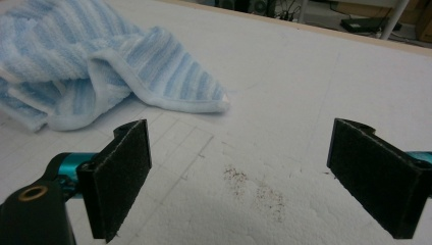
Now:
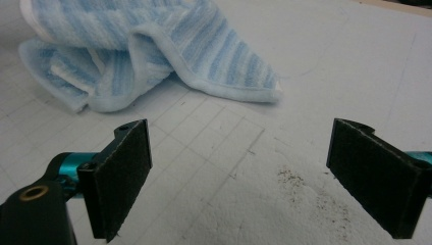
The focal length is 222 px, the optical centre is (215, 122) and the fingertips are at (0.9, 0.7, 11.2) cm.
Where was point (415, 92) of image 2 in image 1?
[338, 98]
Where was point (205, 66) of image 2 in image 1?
[161, 85]
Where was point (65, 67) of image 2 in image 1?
[23, 90]
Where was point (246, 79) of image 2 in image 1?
[197, 93]
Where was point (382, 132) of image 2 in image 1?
[313, 131]
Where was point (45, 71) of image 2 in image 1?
[1, 94]
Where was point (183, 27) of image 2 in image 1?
[138, 51]
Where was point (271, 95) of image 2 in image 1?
[218, 105]
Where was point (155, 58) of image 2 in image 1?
[115, 80]
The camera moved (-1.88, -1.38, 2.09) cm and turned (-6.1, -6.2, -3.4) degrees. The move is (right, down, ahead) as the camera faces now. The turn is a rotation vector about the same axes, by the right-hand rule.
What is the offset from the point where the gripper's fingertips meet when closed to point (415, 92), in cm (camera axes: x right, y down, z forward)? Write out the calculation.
In image 1: (338, 98)
Lens distortion: small
Without the rotation = (338, 98) rotated by (6.1, 6.2, 3.4) degrees = (376, 80)
Shift in x = 376 - 415 = -39 px
Pixels from centre = 376 - 215 = 161 px
Depth = (focal length · move right - pixels from centre · move ahead) / shift = (222 · (-1.88) - 161 · 2.09) / (-39) = (-417.36 - 336.49) / (-39) = -753.85 / (-39) = 19.3 cm
Right of the camera = (x - centre x) · depth / focal length = (415 - 215) · 19.3 / 222 = 17.4 cm
Down from the camera = (y - centre y) · depth / focal length = (92 - 122) · 19.3 / 222 = -2.6 cm
Offset = (right, down, depth) - fingertips = (17.4, -2.6, 19.3) - (0.9, 0.7, 11.2) = (16.5, -3.3, 8.1) cm
Would closing now pinch that exact spot? no
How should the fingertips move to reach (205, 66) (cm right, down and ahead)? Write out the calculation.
In image 1: (161, 85)
Lens distortion: small
Without the rotation = (161, 85) rotated by (6.1, 6.2, 3.4) degrees = (188, 59)
Shift in x = 188 - 205 = -17 px
Pixels from centre = 188 - 215 = -27 px
Depth = (focal length · move right - pixels from centre · move ahead) / shift = (222 · (-1.88) - (-27) · 2.09) / (-17) = (-417.36 - (-56.43)) / (-17) = -360.93 / (-17) = 21.2 cm
Right of the camera = (x - centre x) · depth / focal length = (205 - 215) · 21.2 / 222 = -1.0 cm
Down from the camera = (y - centre y) · depth / focal length = (66 - 122) · 21.2 / 222 = -5.3 cm
Offset = (right, down, depth) - fingertips = (-1.0, -5.3, 21.2) - (0.9, 0.7, 11.2) = (-1.9, -6.0, 10.0) cm
Would closing now pinch that exact spot? no
